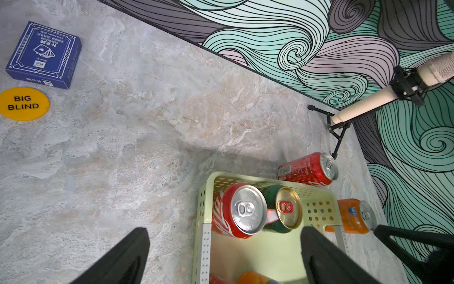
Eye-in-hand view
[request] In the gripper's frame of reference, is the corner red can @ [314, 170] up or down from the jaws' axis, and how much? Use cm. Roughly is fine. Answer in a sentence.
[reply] In the tool frame, the vertical correction needed to align with the corner red can @ [314, 170] is 9 cm down.
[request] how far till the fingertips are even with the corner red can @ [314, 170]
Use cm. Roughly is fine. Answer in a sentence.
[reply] Measured along the approach axis, the fingertips are short of the corner red can @ [314, 170] by 19 cm.
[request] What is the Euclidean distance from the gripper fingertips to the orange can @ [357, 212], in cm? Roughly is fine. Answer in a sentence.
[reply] From the fingertips, the distance to the orange can @ [357, 212] comes to 35 cm.
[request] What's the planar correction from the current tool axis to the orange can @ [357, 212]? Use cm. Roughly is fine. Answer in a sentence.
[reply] Aligning the claw with the orange can @ [357, 212] in the end effector's frame takes 26 cm right and 16 cm down.
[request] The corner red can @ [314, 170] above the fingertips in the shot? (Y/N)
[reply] Y.
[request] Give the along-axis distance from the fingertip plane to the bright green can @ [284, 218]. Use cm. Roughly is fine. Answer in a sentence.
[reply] The forward distance from the fingertips along the gripper's axis to the bright green can @ [284, 218] is 9 cm.
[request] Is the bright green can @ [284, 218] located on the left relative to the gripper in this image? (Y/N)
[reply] N
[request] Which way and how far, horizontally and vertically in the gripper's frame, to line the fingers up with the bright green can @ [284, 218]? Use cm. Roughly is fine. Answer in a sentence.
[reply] In the gripper frame, pointing the fingers straight at the bright green can @ [284, 218] calls for a shift of 8 cm right and 10 cm down.
